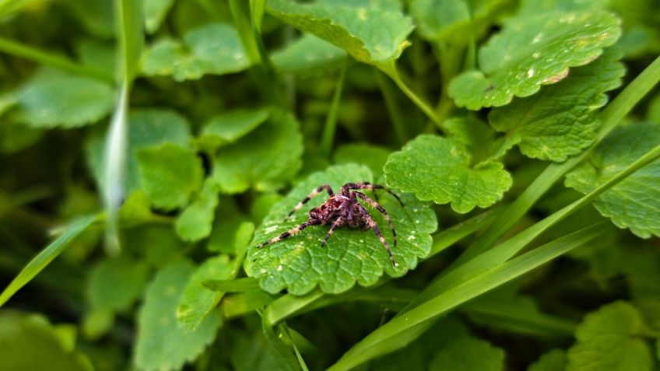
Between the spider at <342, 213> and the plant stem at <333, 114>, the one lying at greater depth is the plant stem.
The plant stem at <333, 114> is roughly 2 mm across.
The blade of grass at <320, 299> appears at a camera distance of 125 mm.
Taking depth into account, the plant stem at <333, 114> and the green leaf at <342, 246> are 42 mm apart.
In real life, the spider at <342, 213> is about 26 mm long.
